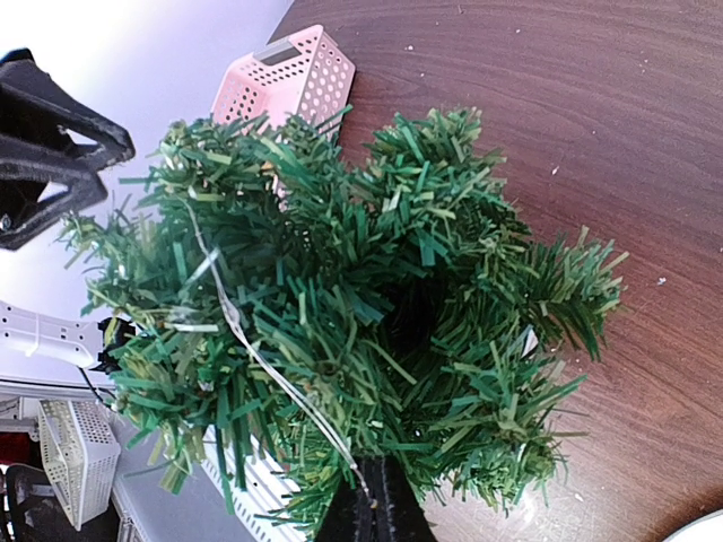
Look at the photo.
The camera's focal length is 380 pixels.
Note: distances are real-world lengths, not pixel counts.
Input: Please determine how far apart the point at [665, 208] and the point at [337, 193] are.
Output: 28.0 centimeters
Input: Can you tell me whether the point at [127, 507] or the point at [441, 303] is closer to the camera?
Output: the point at [441, 303]
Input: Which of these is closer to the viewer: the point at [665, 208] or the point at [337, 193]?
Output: the point at [337, 193]
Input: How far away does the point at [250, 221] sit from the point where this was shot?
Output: 10.3 centimeters
